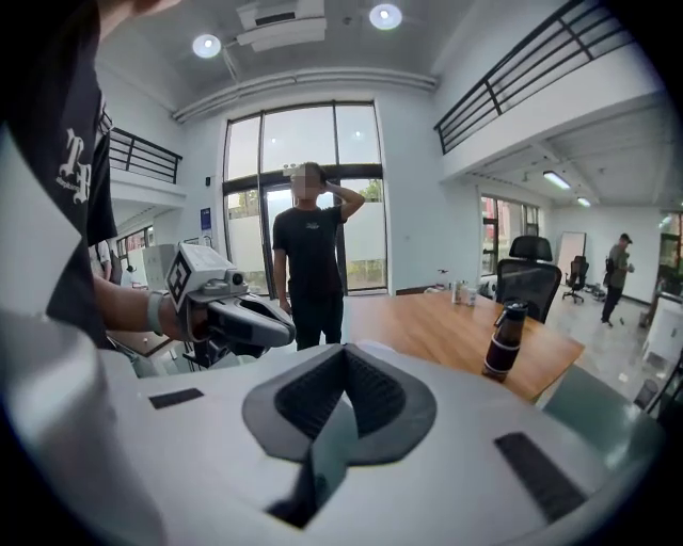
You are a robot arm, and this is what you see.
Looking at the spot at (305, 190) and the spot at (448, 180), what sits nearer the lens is the spot at (305, 190).
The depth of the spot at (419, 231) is 3.10 m.
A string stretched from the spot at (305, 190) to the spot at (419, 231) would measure 2.82 m.
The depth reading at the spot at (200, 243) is 2.68 m.
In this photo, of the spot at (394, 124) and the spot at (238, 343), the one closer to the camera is the spot at (238, 343).
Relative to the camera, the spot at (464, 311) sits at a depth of 0.82 m.
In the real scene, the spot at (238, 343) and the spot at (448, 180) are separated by 4.10 m, point to point.
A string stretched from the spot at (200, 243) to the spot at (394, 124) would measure 4.81 m.
